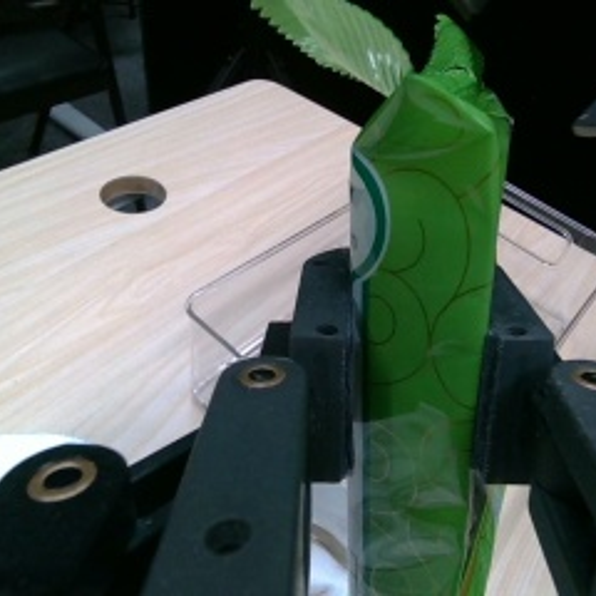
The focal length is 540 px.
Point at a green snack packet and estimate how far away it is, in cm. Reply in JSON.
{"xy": [430, 150], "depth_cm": 7.5}
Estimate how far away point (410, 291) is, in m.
0.08
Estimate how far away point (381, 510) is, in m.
0.10
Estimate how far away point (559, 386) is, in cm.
7.5
